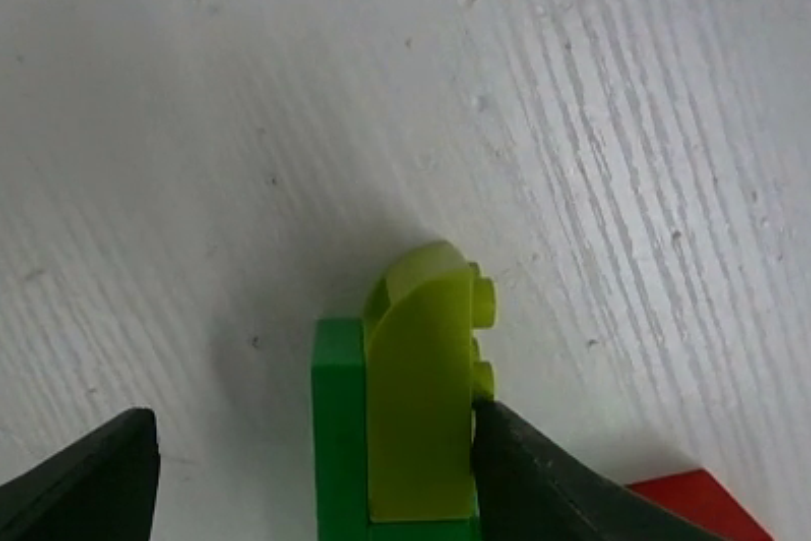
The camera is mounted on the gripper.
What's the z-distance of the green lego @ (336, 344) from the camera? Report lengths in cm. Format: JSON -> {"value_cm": 15.6}
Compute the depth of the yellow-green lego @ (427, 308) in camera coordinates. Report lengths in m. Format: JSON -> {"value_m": 0.141}
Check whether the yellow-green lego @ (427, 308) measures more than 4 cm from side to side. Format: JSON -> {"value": false}
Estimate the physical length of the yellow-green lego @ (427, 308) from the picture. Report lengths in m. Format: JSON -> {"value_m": 0.053}
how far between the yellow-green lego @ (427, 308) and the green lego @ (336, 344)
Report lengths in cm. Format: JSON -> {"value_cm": 2.3}
